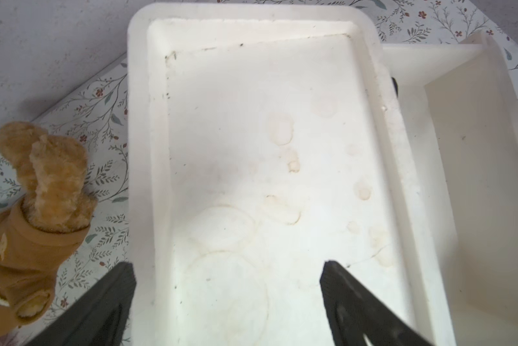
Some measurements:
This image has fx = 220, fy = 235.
### How far across, left or right, is the brown plush at x=38, y=193 from the jaws?
(1) 27.8cm left
(2) 27.8cm right
1

### How much distance separates the camera from the brown plush at x=38, y=193?
(1) 30.8cm
(2) 45.4cm
1

